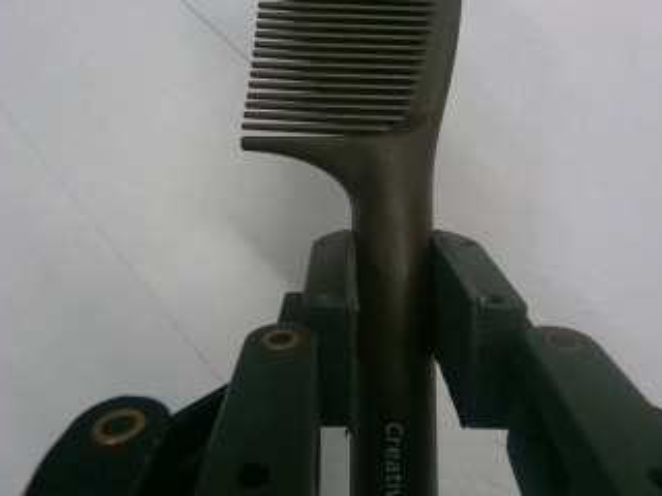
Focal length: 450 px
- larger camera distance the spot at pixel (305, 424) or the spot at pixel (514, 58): spot at pixel (514, 58)
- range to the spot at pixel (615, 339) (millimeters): 150
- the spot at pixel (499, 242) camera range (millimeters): 164
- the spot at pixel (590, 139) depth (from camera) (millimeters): 176
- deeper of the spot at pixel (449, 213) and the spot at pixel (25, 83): spot at pixel (25, 83)
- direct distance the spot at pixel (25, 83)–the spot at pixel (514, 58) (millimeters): 212
